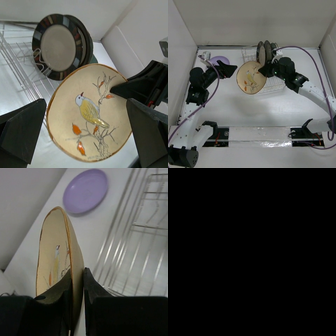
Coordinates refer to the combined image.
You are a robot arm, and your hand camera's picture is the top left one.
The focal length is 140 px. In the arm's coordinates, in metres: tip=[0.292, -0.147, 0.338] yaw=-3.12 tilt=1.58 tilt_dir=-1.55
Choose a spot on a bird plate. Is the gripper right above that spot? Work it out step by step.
Bird plate: at (90, 112)
Going straight down, the gripper lands at: (15, 156)
Offset right in the image ≈ 0.081 m
Offset up in the image ≈ 0.059 m
Image right, in the arm's axes = (cos(yaw), sin(yaw)) = (cos(-3.12), sin(-3.12)) = (-1.000, -0.022)
Image up, in the arm's axes = (-sin(yaw), cos(yaw)) = (0.022, -1.000)
Move = offset right × image right + offset up × image up = 0.081 × (-1.000, -0.022) + 0.059 × (0.022, -1.000) = (-0.080, -0.061) m
New position = tip + move = (0.292, -0.147) + (-0.080, -0.061) = (0.212, -0.208) m
Distance to move = √((-0.080)² + (-0.061)²) = 0.101 m
Lined up (within 0.02 m)? 0.101 ≥ 0.02, so no
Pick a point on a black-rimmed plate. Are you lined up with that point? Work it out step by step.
Black-rimmed plate: at (57, 45)
Going straight down, the gripper lands at: (15, 156)
Offset right in the image ≈ 0.001 m
Offset up in the image ≈ 0.326 m
Image right, in the arm's axes = (cos(yaw), sin(yaw)) = (cos(-3.12), sin(-3.12)) = (-1.000, -0.022)
Image up, in the arm's axes = (-sin(yaw), cos(yaw)) = (0.022, -1.000)
Move = offset right × image right + offset up × image up = 0.001 × (-1.000, -0.022) + 0.326 × (0.022, -1.000) = (0.006, -0.326) m
New position = tip + move = (0.292, -0.147) + (0.006, -0.326) = (0.298, -0.473) m
Distance to move = √(0.006² + (-0.326)²) = 0.326 m
Lined up (within 0.02 m)? 0.326 ≥ 0.02, so no
